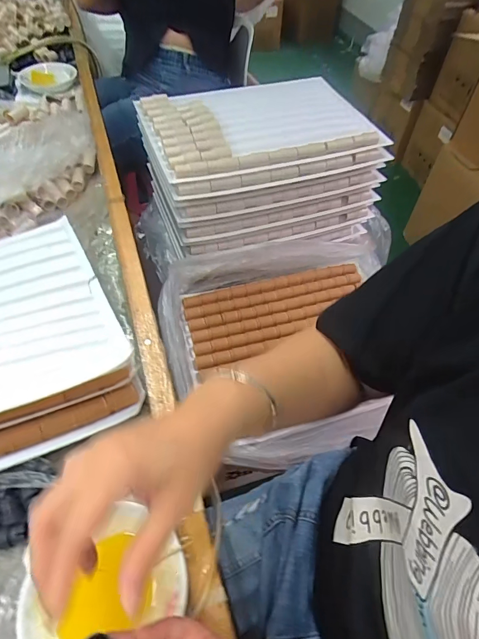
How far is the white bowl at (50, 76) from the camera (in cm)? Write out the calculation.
Opposite edges: (16, 77), (77, 77)
Physical size ≈ 15.0 cm
Size in the image = 77 − 16 = 61 px
Focal length ≈ 380 px
Distance from the camera = focal length × physical size / size in the image = 380 × 15.0 / 61 = 93.4 cm
